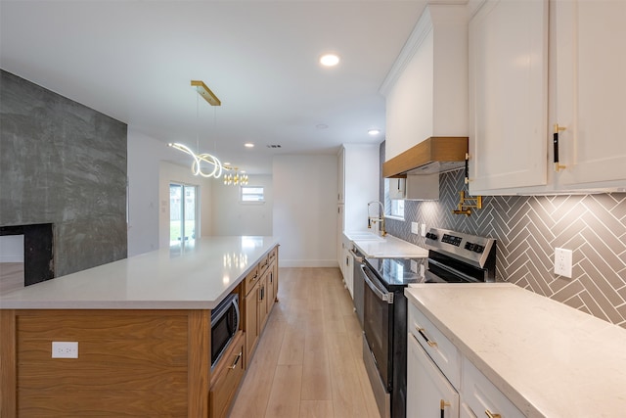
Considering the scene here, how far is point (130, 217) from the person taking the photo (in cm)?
451

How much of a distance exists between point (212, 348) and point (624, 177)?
73.3 inches

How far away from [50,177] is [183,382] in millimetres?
2632

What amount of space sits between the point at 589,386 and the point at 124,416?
192 centimetres

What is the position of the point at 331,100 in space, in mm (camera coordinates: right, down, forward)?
(184, -1101, 2771)

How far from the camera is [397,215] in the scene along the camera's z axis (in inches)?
152

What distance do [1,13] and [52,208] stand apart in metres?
1.83

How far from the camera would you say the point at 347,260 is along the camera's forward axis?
403 centimetres

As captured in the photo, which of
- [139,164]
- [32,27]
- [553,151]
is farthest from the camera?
[139,164]

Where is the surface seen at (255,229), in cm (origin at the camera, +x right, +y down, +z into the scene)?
(-201, 72, 958)

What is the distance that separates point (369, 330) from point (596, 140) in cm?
183

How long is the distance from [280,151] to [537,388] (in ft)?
17.3

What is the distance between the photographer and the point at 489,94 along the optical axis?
131 centimetres

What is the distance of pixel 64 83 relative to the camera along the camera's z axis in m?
2.50

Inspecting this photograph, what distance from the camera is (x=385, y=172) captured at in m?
2.26

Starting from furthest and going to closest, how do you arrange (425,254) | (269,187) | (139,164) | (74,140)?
(269,187) > (139,164) > (74,140) > (425,254)

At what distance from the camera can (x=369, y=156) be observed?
4699mm

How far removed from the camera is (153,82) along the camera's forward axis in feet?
7.97

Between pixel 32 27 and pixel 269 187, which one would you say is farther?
pixel 269 187

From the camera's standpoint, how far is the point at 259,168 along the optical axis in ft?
26.9

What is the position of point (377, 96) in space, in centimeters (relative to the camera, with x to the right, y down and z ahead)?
(62, -110, 266)

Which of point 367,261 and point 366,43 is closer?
point 366,43

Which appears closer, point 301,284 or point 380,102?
point 380,102
